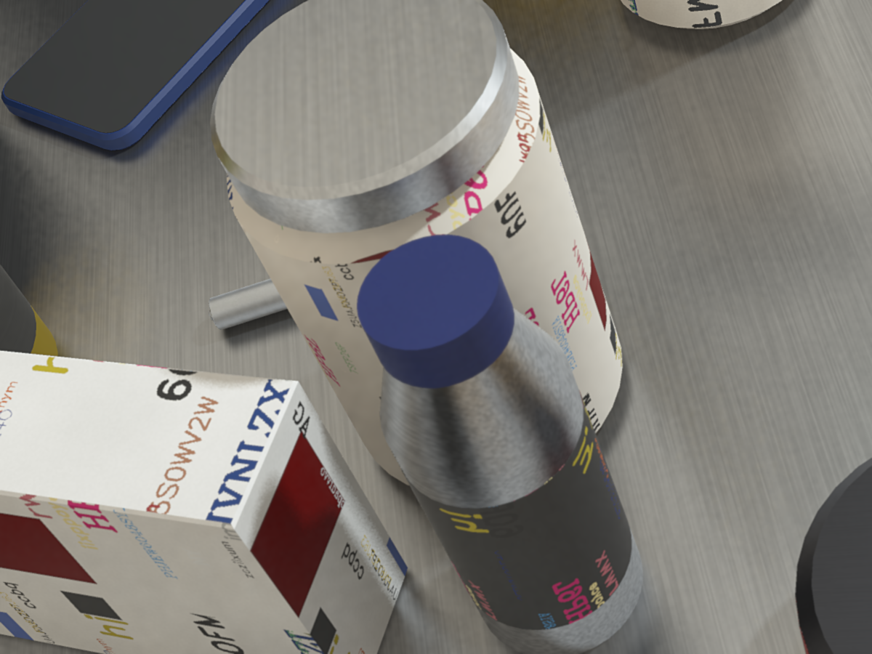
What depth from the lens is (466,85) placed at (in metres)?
0.355

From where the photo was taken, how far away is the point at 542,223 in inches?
14.90

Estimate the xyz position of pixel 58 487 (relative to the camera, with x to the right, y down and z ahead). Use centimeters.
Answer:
(-8.6, 3.6, 36.7)

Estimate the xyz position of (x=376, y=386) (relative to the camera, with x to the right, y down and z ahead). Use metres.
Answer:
(-0.015, 0.015, 0.400)

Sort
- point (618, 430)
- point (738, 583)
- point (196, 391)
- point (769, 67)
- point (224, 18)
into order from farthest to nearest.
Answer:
point (224, 18)
point (769, 67)
point (618, 430)
point (738, 583)
point (196, 391)

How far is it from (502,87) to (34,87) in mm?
295

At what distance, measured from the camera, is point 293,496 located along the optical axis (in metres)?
0.369

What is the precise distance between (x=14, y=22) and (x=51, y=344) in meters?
0.185

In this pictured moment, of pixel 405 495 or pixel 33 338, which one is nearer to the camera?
pixel 405 495

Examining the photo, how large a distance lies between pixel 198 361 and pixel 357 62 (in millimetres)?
158

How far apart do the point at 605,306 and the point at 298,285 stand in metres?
0.095

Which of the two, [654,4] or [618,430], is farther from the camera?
[654,4]

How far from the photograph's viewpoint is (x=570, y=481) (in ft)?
1.165

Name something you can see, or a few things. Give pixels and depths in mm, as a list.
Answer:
- bottle [498,448]: 337 mm

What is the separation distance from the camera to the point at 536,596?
37.8cm

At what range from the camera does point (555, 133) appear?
1.697 ft

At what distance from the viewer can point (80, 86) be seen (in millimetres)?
591

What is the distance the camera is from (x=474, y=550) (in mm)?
366
